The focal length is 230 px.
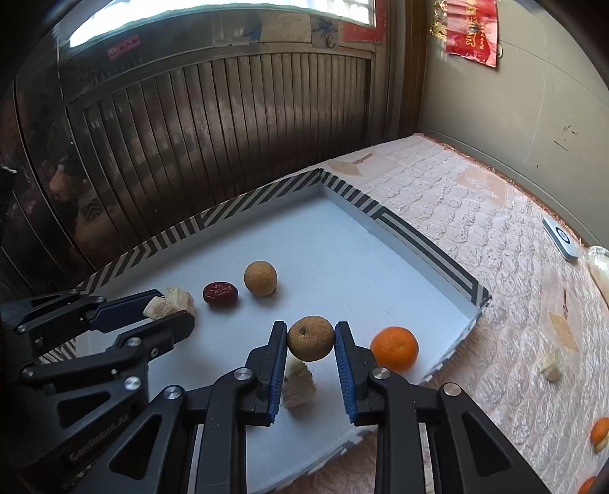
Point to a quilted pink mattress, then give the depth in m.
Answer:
(476, 213), 0.263 m

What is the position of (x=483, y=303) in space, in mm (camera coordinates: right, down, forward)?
(136, 26, 141)

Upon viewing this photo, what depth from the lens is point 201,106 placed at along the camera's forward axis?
0.26 meters

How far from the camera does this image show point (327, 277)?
198mm

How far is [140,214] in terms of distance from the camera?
29.5 cm

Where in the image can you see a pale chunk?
(550, 367)

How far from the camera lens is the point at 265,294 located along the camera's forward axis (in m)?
0.18

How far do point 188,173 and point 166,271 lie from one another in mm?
200

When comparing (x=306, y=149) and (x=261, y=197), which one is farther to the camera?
(x=306, y=149)

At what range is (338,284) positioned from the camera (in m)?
0.19

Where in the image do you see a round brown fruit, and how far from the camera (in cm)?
(310,337), 11.1 cm

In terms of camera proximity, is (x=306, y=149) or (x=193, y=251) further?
(x=306, y=149)

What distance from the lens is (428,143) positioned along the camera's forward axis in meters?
0.44

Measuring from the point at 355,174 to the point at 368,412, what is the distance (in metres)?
0.32

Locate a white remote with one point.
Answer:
[561, 239]

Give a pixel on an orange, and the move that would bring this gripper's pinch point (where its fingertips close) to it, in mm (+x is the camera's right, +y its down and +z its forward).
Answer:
(394, 349), offset (52, 11, 0)

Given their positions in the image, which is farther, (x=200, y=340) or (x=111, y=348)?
(x=200, y=340)

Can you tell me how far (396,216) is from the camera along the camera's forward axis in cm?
19.4

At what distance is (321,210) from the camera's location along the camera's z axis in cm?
25.7

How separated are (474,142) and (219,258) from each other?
75.5 cm

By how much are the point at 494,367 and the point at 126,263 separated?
0.35 metres

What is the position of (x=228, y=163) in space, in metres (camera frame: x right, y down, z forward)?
(-0.134, -0.186, 0.362)
